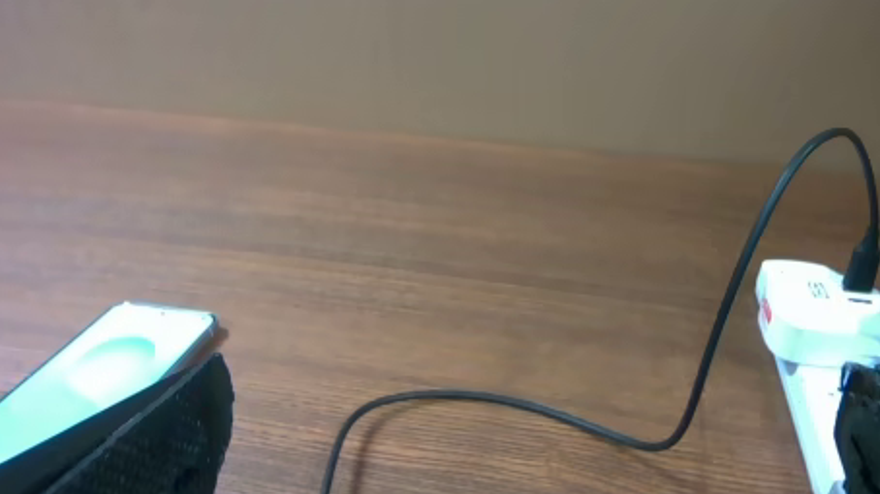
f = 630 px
Operator: Tell me the sideways distance I'd have to cover to line up with the phone.
Robot: 22.5 cm left
Operator: How far is the phone beyond where the jaws currently end, along the gripper axis?
Robot: Around 20.5 cm
Operator: how far is the hand from the white adapter at [828, 328] at the finger tips
Robot: Around 28.4 cm
